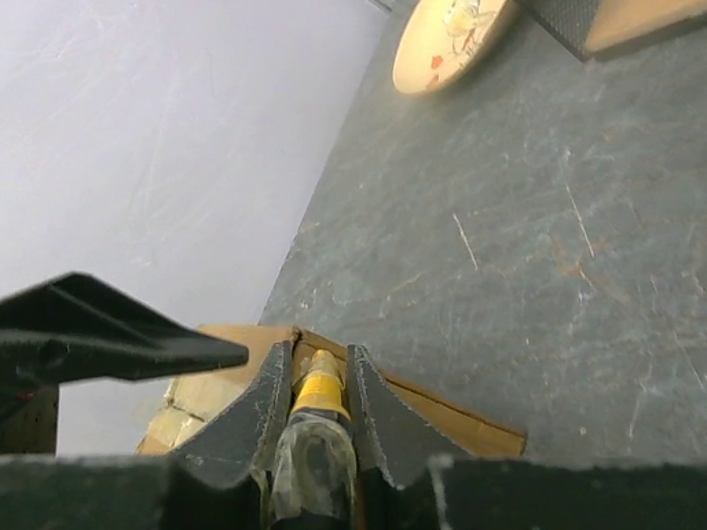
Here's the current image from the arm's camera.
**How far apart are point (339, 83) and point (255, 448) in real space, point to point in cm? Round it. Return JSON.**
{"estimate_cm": 80}

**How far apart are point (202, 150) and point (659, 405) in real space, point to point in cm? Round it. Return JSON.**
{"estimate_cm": 65}

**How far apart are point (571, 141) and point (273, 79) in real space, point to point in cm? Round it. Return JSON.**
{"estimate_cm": 54}

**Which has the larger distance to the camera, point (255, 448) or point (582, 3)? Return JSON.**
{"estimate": "point (582, 3)"}

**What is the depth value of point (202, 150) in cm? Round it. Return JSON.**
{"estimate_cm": 74}

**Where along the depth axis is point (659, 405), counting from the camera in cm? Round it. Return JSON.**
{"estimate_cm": 22}

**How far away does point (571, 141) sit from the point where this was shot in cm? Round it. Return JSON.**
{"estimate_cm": 34}

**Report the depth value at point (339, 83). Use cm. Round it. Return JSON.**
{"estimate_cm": 82}

